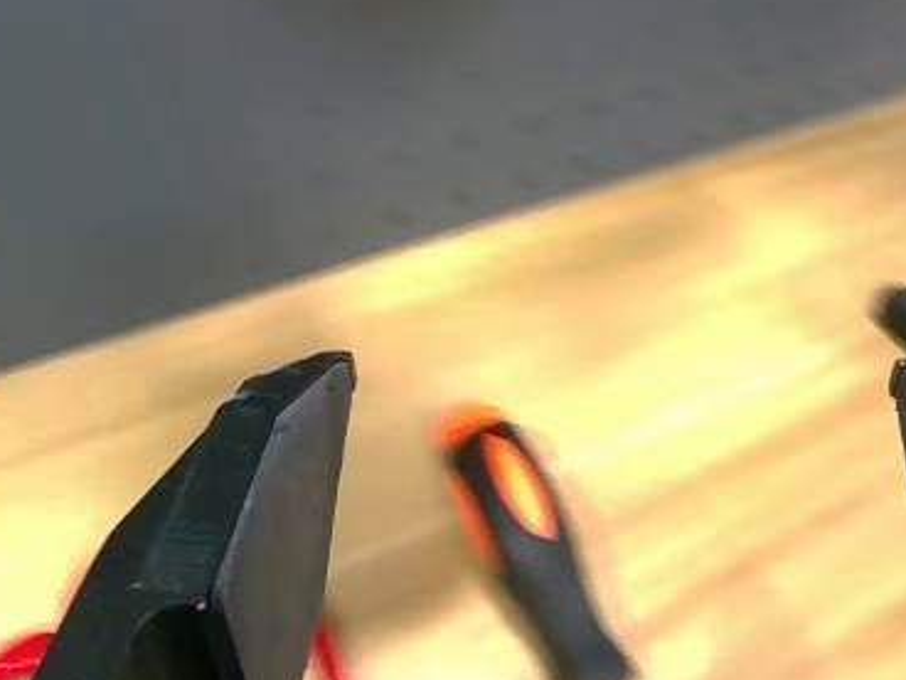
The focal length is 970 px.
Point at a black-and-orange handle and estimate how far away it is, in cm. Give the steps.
Pixel: (505, 498)
Opposite edges: (495, 569), (571, 534)
Size in pixels = sqrt((571 - 495)^2 + (569 - 534)^2) = 84 px
Actual size ≈ 2.2 cm
Depth = focal length * actual size / size in pixels = 970 * 2.2 / 84 = 25.4 cm
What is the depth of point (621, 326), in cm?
32.3
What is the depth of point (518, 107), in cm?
30.9
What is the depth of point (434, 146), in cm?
30.3
